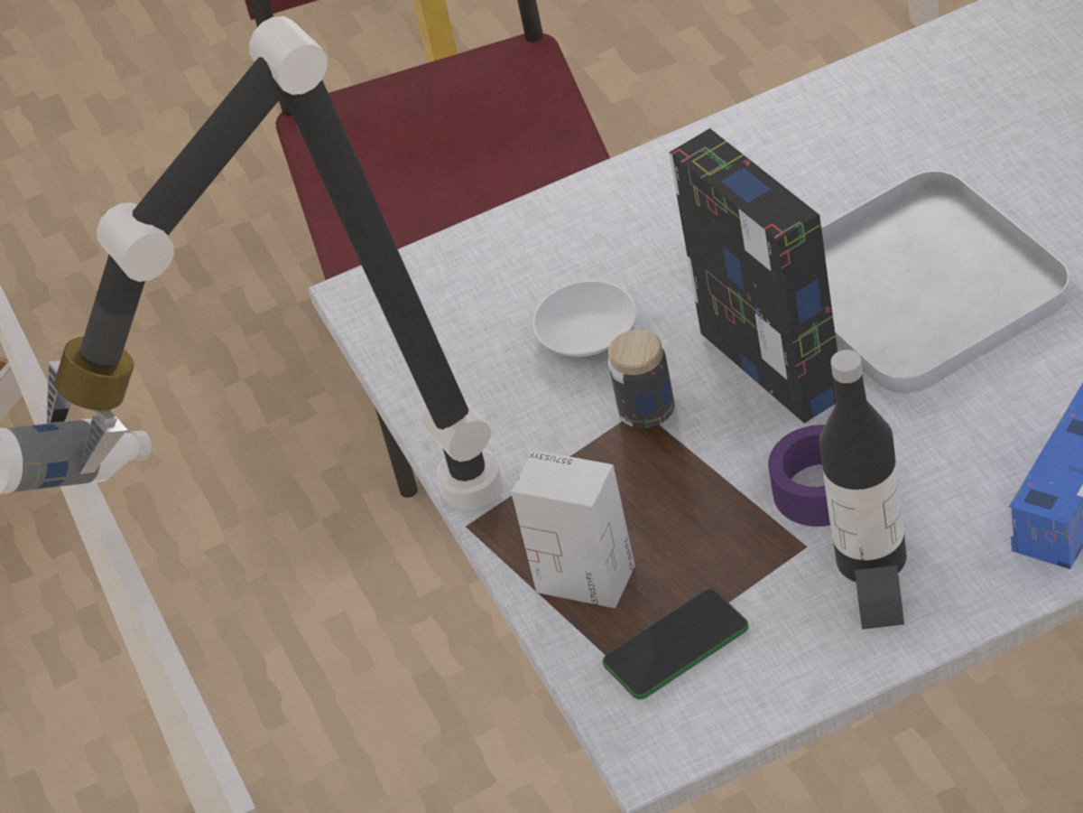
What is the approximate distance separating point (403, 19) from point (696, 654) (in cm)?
240.3

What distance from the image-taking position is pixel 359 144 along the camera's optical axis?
4.346 m

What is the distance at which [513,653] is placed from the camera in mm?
4230

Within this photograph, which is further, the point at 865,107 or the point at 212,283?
the point at 212,283

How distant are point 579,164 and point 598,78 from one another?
88.0 cm

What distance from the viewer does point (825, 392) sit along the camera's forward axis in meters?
3.323

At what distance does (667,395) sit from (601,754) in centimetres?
47.5

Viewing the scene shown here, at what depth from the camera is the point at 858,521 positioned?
3.086 metres

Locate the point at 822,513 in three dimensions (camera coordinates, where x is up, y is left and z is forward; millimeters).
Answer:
(-115, -303, 3208)

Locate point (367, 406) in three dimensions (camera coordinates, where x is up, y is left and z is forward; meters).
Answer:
(0.001, 0.270, 4.625)

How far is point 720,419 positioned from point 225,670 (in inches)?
47.36

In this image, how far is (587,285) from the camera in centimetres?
351.4

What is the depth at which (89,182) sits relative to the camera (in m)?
5.116

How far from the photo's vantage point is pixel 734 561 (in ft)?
10.528

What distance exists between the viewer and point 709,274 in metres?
3.340

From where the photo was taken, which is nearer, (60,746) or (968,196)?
(968,196)

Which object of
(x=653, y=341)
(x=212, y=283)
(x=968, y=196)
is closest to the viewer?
(x=653, y=341)
